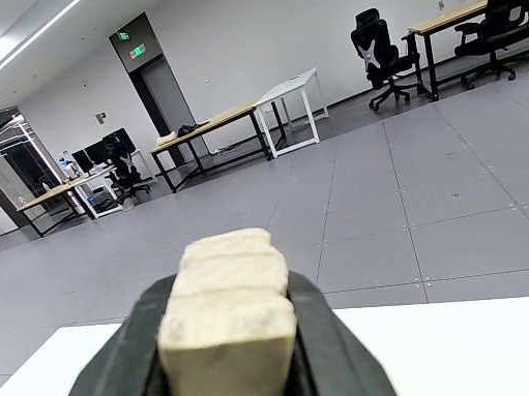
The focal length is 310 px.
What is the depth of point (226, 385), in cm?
6.1
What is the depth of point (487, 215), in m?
1.471
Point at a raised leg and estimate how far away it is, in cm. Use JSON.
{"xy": [226, 322], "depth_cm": 6.0}
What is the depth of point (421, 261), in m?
1.411
